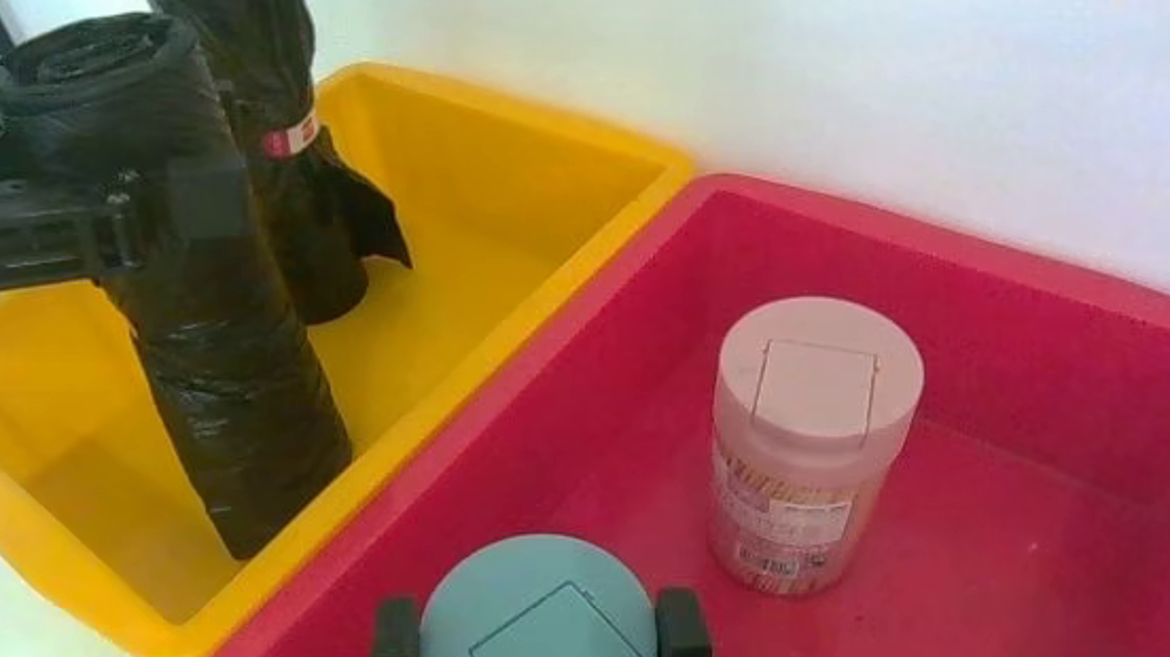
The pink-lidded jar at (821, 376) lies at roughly 20.7 cm from the camera.
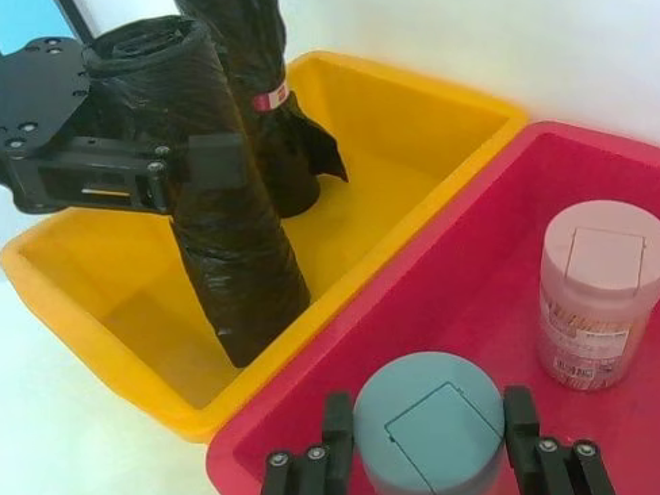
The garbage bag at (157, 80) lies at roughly 18.6 cm from the camera.
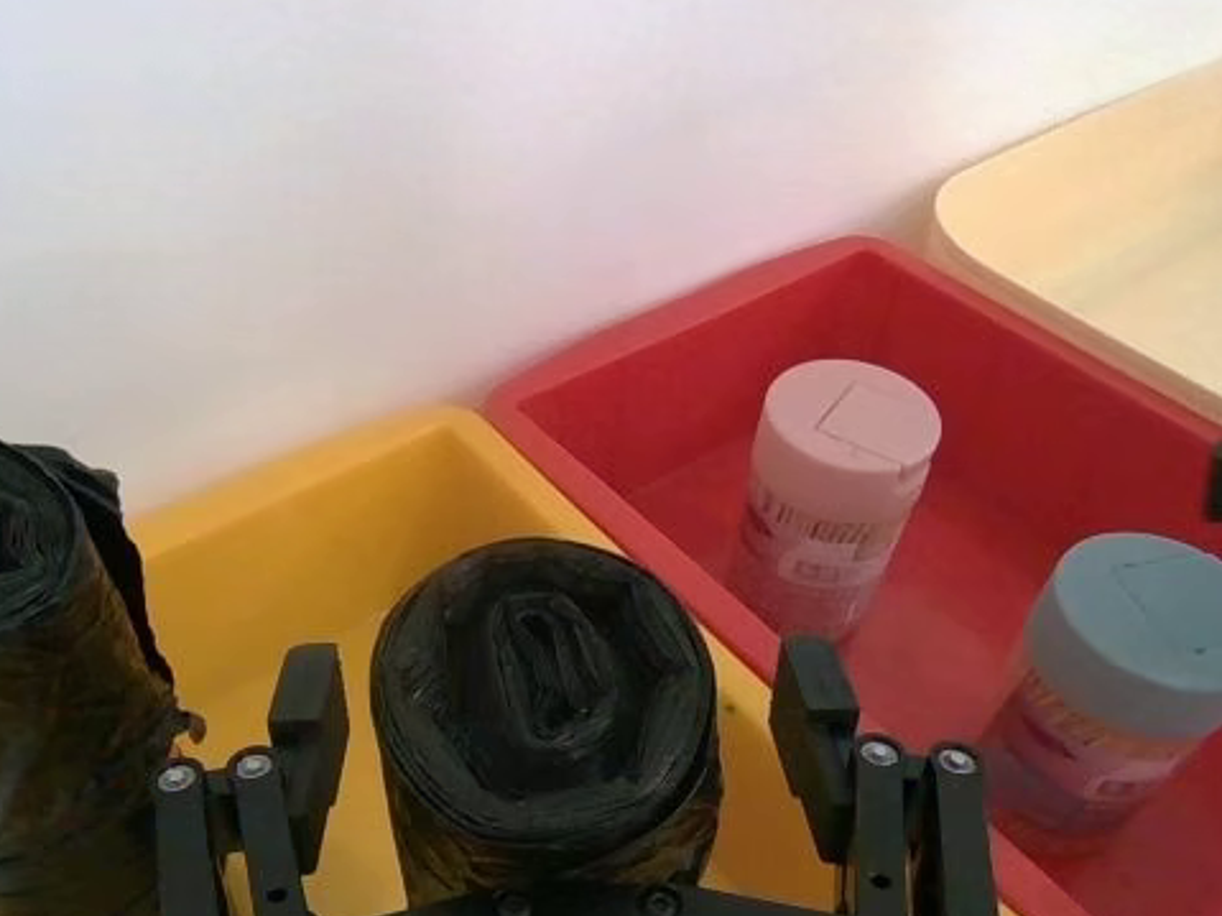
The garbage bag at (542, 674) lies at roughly 13.9 cm from the camera.
